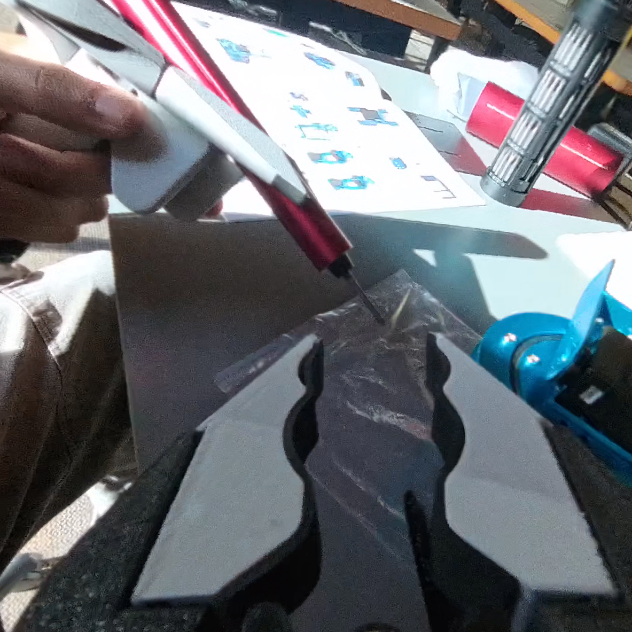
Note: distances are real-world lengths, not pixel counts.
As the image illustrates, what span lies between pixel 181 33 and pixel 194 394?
0.513ft

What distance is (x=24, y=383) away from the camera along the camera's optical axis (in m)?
0.357

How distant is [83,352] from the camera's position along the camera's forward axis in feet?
1.273

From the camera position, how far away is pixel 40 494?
1.149ft

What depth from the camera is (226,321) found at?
0.265m

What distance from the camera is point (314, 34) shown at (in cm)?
121.9

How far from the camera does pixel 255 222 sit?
1.116 feet

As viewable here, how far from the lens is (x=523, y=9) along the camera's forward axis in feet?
5.326

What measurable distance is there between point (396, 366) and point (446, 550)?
20.5 cm

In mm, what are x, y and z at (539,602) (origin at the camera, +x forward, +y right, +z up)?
(52, 32, -41)

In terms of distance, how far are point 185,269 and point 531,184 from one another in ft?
1.250

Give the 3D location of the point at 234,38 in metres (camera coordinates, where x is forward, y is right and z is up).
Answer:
(0.544, -0.080, 0.291)

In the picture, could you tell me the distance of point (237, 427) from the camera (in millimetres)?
95

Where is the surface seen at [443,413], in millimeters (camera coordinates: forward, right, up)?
(99, 31, -25)

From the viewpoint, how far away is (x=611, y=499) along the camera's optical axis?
6.5 cm
